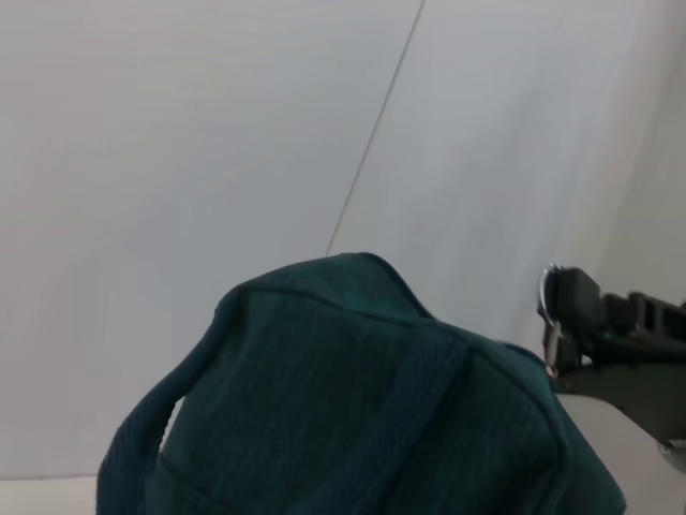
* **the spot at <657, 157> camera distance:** 143.5cm
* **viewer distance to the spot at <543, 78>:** 92.6cm
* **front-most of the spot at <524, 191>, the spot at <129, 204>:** the spot at <129, 204>
